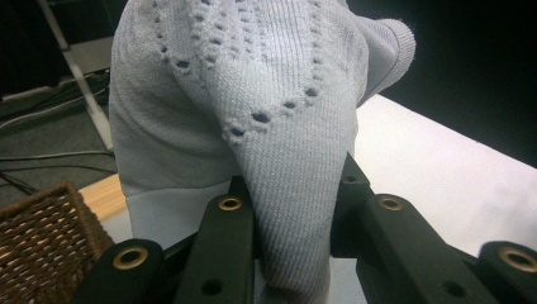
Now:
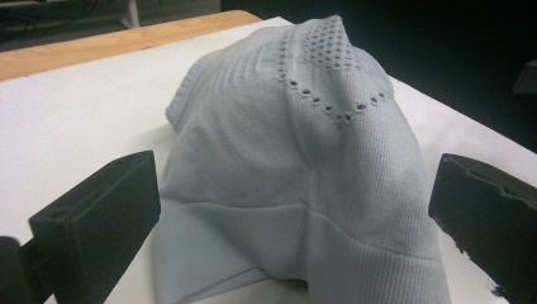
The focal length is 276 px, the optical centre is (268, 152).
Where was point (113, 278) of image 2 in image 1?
on the gripper
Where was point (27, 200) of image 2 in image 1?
hidden
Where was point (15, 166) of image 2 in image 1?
hidden
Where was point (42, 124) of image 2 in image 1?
hidden
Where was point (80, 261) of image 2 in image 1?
on the gripper
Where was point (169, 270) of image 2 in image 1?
out of view
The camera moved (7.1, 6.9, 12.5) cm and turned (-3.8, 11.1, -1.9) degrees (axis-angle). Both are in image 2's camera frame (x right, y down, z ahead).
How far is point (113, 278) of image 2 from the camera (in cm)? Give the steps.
Match in image 1: it moves with the camera, so can't triangulate
Depth ≈ 6.6 cm
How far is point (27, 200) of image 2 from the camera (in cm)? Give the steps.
Match in image 1: hidden, so can't triangulate
Depth ≈ 19.1 cm
